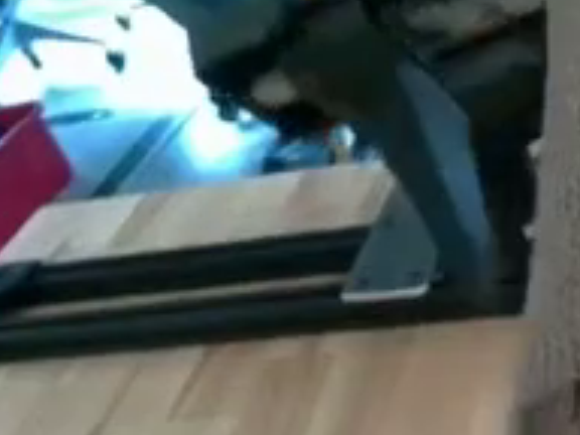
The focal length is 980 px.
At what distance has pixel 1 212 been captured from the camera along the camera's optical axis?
100.31 inches

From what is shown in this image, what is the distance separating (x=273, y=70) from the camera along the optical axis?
30.3 centimetres

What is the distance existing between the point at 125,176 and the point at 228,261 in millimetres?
2105

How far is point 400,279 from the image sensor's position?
52.8 centimetres

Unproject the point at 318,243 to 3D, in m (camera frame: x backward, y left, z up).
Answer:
(-0.599, -0.019, -0.016)

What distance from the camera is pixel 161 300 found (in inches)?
25.11

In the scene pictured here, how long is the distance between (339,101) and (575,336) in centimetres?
20.1

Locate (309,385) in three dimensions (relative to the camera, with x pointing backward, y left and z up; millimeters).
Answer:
(-522, -11, -88)

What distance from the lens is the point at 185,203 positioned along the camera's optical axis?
741mm

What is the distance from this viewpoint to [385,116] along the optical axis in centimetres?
28.6

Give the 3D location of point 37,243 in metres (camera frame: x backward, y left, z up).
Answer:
(-0.765, 0.172, -0.020)

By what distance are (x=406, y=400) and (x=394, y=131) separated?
232 millimetres

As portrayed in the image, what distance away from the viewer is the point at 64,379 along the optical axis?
61.0cm

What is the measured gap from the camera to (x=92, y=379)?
23.59 inches

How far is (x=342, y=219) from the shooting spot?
0.633 meters

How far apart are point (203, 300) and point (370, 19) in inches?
13.44
